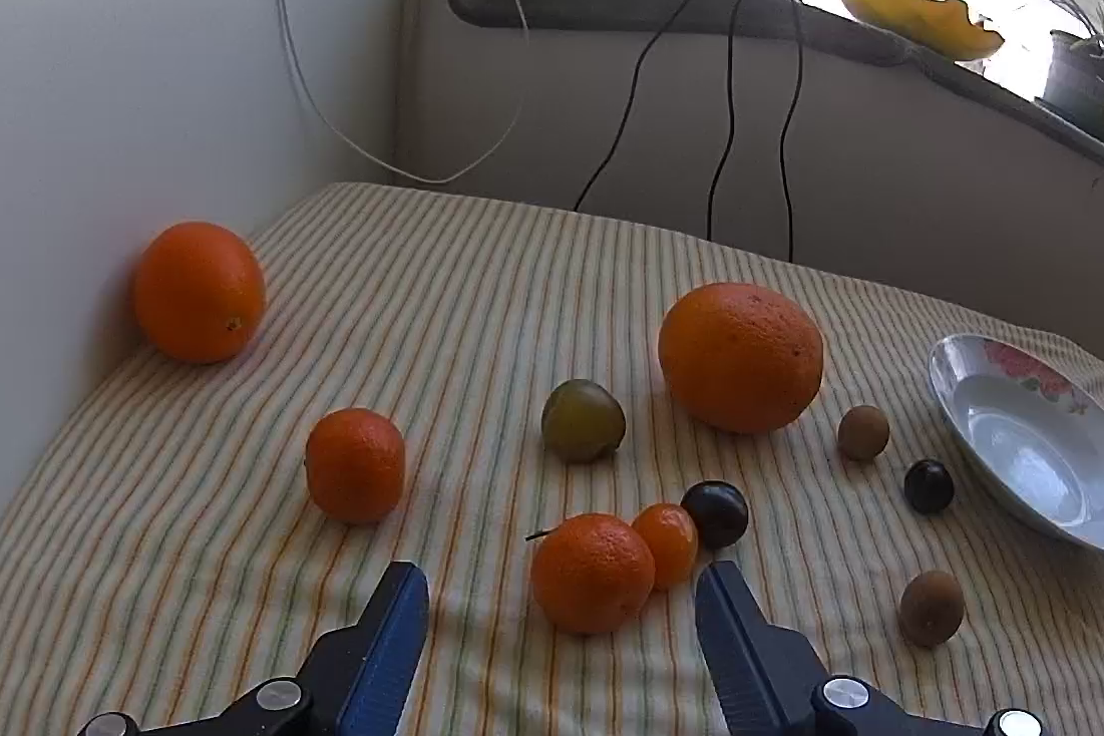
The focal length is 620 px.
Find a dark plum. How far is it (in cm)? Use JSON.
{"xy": [716, 514], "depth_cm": 20.5}
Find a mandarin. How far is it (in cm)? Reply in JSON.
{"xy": [593, 573], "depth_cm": 16.7}
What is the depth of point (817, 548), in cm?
21.7
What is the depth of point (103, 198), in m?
0.20
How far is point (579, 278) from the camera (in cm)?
34.6
